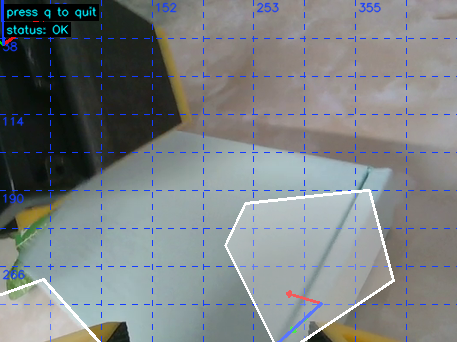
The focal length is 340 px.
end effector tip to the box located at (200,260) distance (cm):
4.4
